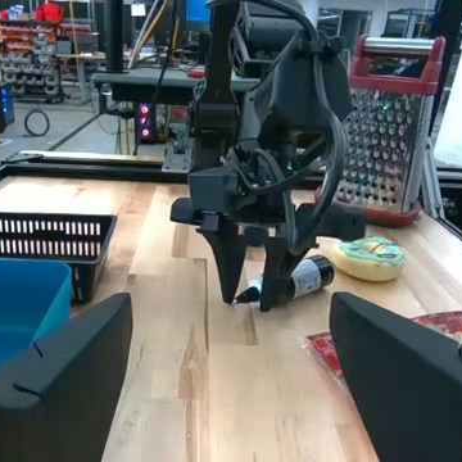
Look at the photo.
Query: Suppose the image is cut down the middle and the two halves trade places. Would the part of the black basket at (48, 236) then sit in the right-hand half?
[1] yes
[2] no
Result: 1
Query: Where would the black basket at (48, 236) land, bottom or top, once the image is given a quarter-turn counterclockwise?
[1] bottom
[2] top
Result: 1
